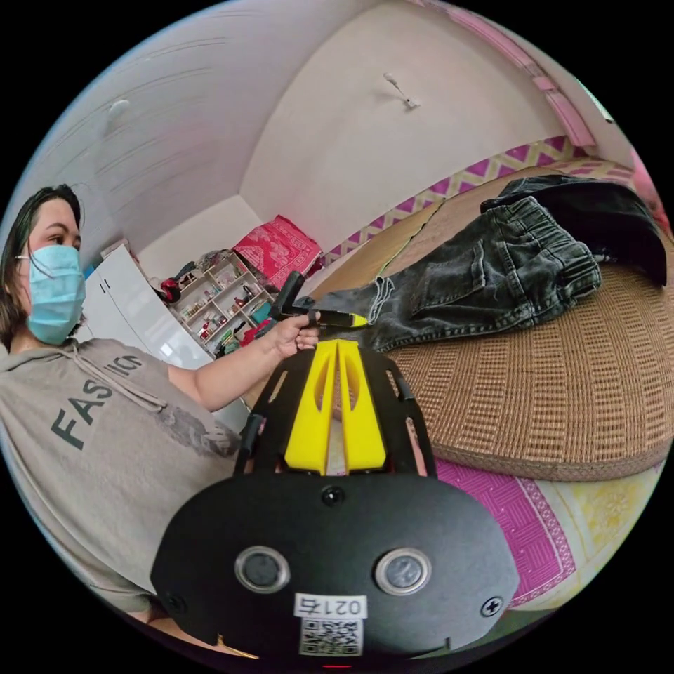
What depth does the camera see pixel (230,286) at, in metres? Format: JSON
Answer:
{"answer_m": 2.510}
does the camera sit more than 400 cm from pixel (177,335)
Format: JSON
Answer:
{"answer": false}
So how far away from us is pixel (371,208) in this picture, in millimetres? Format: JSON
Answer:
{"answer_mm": 1858}
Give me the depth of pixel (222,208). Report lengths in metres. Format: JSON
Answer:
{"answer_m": 2.571}
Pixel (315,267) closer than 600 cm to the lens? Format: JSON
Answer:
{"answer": true}
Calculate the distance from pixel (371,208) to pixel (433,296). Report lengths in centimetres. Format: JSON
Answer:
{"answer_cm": 206.1}
